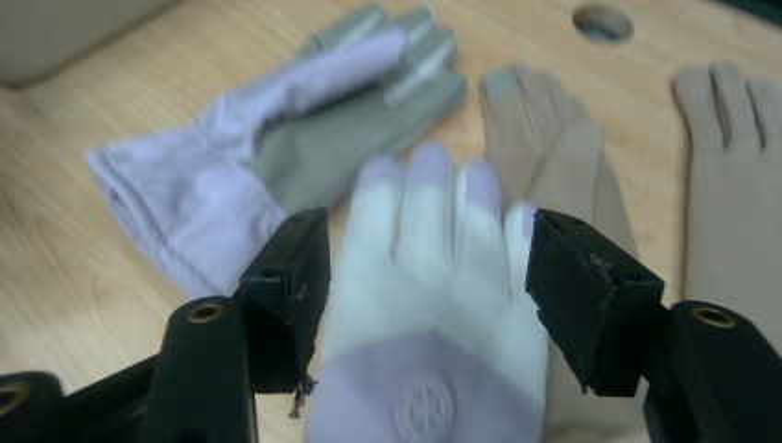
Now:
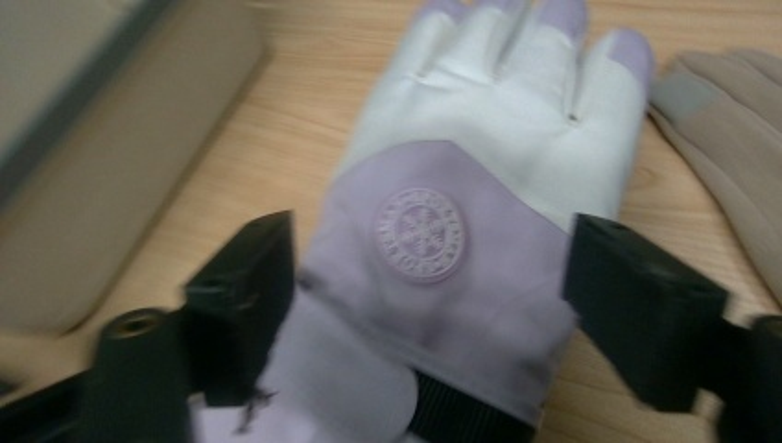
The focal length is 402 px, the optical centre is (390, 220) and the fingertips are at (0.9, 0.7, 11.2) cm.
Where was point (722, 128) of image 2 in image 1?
[507, 110]
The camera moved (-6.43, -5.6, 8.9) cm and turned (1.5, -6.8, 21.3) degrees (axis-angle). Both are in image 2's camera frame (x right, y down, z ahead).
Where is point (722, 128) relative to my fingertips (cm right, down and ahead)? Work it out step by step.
Match in image 1: (507, 110)
Lens distortion: small
Corrected for the turn = (507, 110) rotated by (-1.5, 6.8, -21.3) degrees = (510, 73)
Shift in x = 510 - 722 = -212 px
Pixels from centre = 510 - 390 = 120 px
Depth = (focal length * move right - pixels from centre * move ahead) / shift = (402 * (-6.43) - 120 * 8.9) / (-212) = (-2584.86 - 1068) / (-212) = -3652.86 / (-212) = 17.2 cm
Right of the camera = (x - centre x) * depth / focal length = (722 - 390) * 17.2 / 402 = 14.2 cm
Down from the camera = (y - centre y) * depth / focal length = (128 - 220) * 17.2 / 402 = -3.9 cm
Offset = (right, down, depth) - fingertips = (14.2, -3.9, 17.2) - (0.9, 0.7, 11.2) = (13.3, -4.6, 6.0) cm
Between the fingers? no
